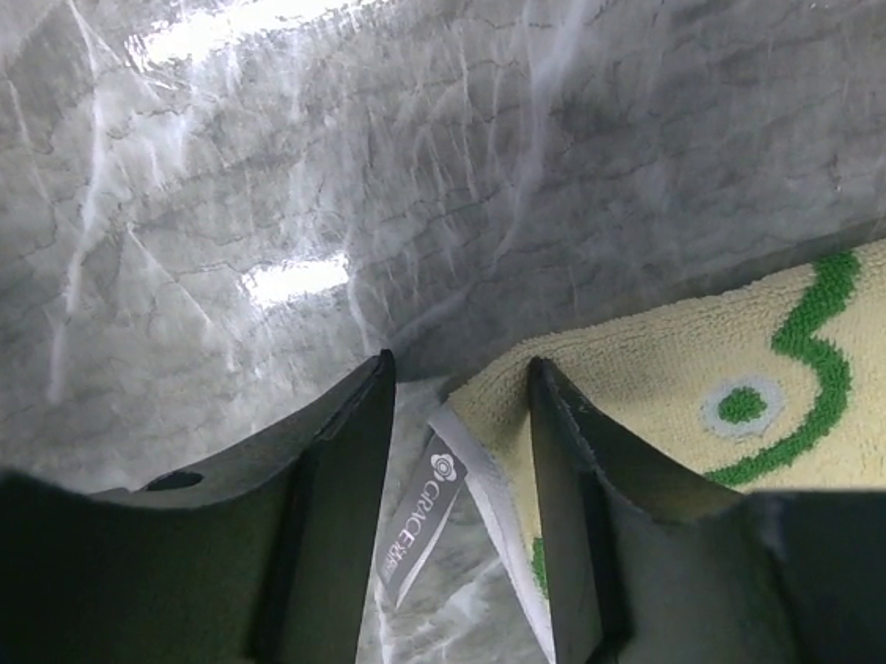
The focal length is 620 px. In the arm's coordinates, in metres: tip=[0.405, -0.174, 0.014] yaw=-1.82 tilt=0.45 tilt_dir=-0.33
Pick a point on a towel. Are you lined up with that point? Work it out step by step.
Towel: at (839, 372)
Going straight down, the gripper lands at: (461, 363)
Gap right in the picture ~ 0.093 m
Gap up in the picture ~ 0.000 m
Picture right, in the arm's axes = (cos(yaw), sin(yaw)) = (cos(-1.82), sin(-1.82)) = (-0.247, -0.969)
Picture up, in the arm's axes = (-sin(yaw), cos(yaw)) = (0.969, -0.247)
Move = gap right * picture right + gap up * picture up = 0.093 * (-0.247, -0.969) + 0.000 * (0.969, -0.247) = (-0.023, -0.090) m
Target = tip + move = (0.405, -0.174) + (-0.023, -0.090) = (0.382, -0.264) m
Length of the move = sqrt((-0.023)**2 + (-0.090)**2) = 0.093 m
Lined up (within 0.02 m)? 0.093 >= 0.02, so no
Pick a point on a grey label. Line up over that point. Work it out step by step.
Grey label: at (409, 540)
Going straight down, the gripper lands at: (461, 363)
Gap right in the picture ~ -0.015 m
Gap up in the picture ~ -0.062 m
Picture right, in the arm's axes = (cos(yaw), sin(yaw)) = (cos(-1.82), sin(-1.82)) = (-0.247, -0.969)
Picture up, in the arm's axes = (-sin(yaw), cos(yaw)) = (0.969, -0.247)
Move = gap right * picture right + gap up * picture up = -0.015 * (-0.247, -0.969) + (-0.062) * (0.969, -0.247) = (-0.056, 0.030) m
Target = tip + move = (0.405, -0.174) + (-0.056, 0.030) = (0.349, -0.144) m
Length of the move = sqrt((-0.056)**2 + 0.030**2) = 0.064 m
Lined up to begin with (within 0.02 m)? 0.064 >= 0.02, so no
